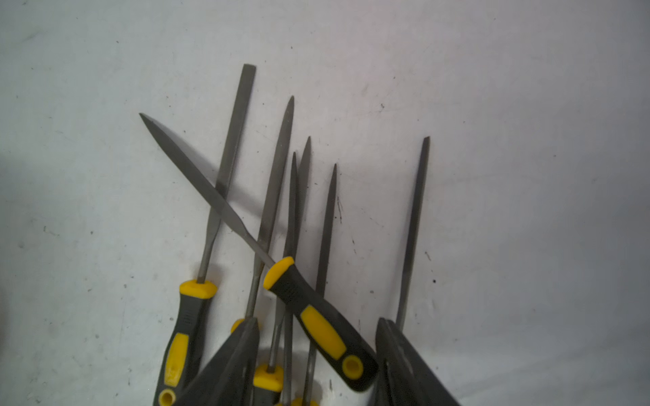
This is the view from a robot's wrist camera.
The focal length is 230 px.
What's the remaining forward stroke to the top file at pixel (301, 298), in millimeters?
Looks like 7 millimeters.
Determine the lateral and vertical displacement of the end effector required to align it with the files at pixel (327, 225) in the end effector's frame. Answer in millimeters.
It's 5 millimeters to the right and 20 millimeters up.
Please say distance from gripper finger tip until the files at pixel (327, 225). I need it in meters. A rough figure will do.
Around 0.05 meters, I'd say.
